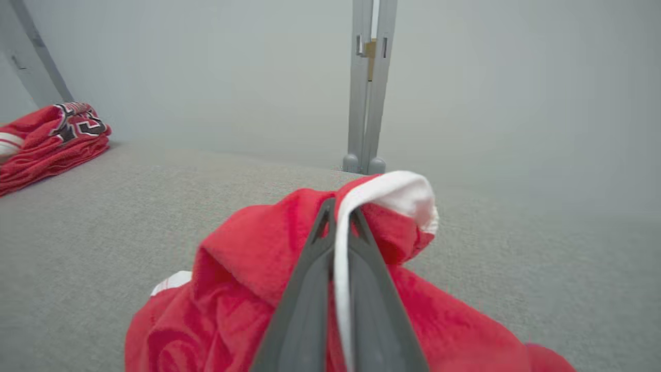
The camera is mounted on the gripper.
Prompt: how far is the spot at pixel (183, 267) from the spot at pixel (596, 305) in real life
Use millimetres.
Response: Measured point to point, the spot at pixel (596, 305) and the spot at pixel (183, 267) are 339 millimetres apart.

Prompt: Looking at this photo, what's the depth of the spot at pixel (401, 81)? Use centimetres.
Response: The spot at pixel (401, 81) lies at roughly 52.4 centimetres from the camera.

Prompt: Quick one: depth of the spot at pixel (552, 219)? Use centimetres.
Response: Relative to the camera, the spot at pixel (552, 219) sits at a depth of 28.4 centimetres.

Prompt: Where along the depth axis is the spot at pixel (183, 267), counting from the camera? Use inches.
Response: The distance between the lens and the spot at pixel (183, 267) is 8.5 inches.

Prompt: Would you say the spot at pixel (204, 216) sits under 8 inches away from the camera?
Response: no

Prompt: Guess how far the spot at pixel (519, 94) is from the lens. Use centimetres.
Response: The spot at pixel (519, 94) has a depth from the camera of 47.5 centimetres.

